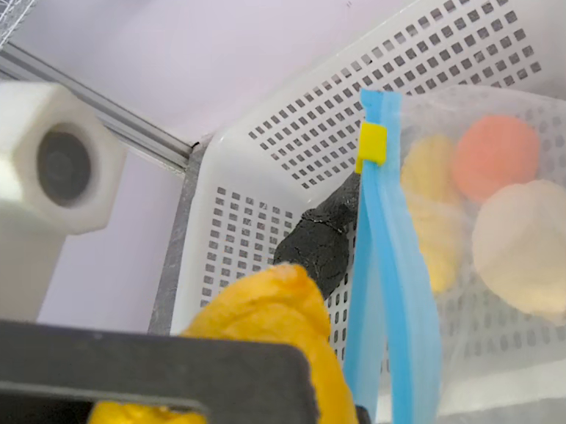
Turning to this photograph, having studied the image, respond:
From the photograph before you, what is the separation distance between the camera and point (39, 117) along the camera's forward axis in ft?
0.468

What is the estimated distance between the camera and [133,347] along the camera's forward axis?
0.081 meters

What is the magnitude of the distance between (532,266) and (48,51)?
2.187 ft

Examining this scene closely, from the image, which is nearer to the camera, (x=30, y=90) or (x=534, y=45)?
(x=30, y=90)

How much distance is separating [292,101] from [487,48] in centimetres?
16.4

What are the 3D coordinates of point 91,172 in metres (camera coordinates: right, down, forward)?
(-0.053, -0.010, 0.160)

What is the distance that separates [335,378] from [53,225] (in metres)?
0.095

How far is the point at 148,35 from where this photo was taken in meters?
0.651

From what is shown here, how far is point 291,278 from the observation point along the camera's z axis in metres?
0.091

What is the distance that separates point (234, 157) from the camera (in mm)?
503

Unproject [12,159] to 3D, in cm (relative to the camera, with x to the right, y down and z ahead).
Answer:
(-6.3, -1.1, 13.7)

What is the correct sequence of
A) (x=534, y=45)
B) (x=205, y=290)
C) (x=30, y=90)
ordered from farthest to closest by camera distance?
(x=205, y=290), (x=534, y=45), (x=30, y=90)

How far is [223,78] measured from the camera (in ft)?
2.242

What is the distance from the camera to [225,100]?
0.724 m

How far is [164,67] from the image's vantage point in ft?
2.274

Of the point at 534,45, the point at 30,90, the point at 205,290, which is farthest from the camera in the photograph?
the point at 205,290

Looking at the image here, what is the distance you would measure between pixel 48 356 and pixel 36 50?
72.1 cm

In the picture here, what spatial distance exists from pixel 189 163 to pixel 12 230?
2.224ft

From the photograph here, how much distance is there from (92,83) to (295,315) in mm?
735

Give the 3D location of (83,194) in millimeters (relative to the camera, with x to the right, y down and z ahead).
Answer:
(-55, -4, 158)

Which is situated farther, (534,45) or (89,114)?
(534,45)

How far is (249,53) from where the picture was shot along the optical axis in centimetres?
63.2
